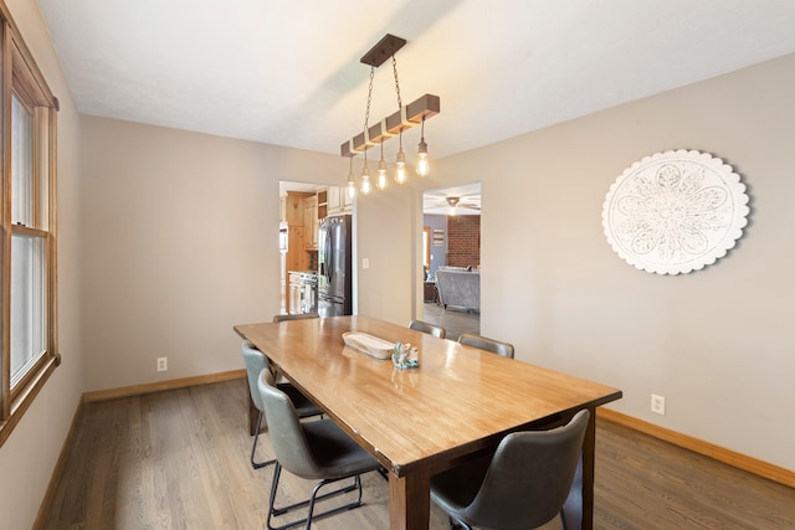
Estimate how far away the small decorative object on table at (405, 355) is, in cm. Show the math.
Opposite edges: (405, 343), (405, 369)
Real size ≈ 12.5 cm
Size in pixels = 369 - 343 = 26 px
Focal length ≈ 390 px
Depth = focal length · real size / size in pixels = 390 · 12.5 / 26 = 187.5 cm
